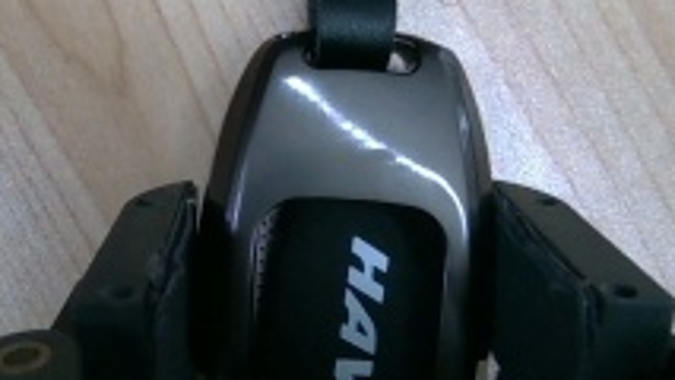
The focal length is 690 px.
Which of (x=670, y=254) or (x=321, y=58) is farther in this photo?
(x=670, y=254)

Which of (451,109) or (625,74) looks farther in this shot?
(625,74)

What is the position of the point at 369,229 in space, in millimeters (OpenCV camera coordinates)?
(3, 5, 81)

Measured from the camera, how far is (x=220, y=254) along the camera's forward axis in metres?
0.082

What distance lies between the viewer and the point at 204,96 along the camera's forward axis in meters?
0.109

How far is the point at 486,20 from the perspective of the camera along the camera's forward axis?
0.368 ft

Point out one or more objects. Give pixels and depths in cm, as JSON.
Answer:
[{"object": "key fob", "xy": [340, 340], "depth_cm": 8.2}]

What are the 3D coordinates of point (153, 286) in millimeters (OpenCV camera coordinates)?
(-19, 10, 71)

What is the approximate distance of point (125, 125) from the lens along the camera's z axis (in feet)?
0.354

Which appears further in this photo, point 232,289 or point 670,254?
point 670,254

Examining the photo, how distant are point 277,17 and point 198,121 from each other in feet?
0.069

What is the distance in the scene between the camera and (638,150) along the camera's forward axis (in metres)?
0.113

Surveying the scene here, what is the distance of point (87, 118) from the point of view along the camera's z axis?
0.108m

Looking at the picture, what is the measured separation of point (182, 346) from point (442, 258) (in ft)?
0.105

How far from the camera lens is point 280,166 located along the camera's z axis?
0.079 metres

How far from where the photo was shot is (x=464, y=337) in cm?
8.3

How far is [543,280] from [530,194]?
1.6 cm

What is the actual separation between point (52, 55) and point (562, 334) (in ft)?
0.280
